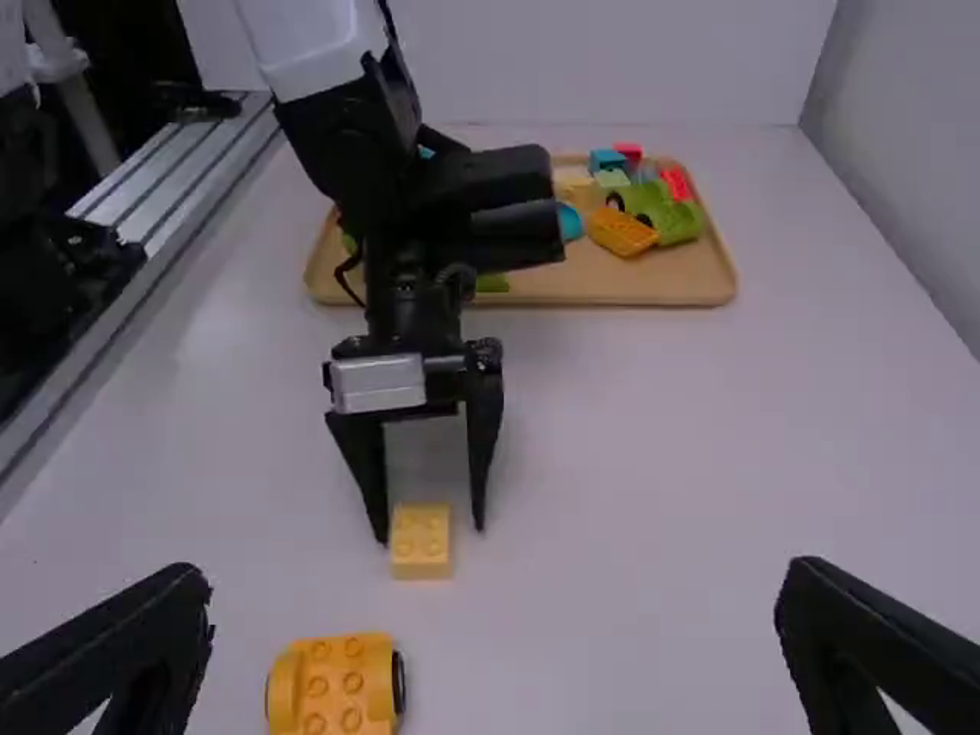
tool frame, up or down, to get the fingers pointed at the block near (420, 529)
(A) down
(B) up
(A) down
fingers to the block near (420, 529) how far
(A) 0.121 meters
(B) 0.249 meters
(B) 0.249 meters
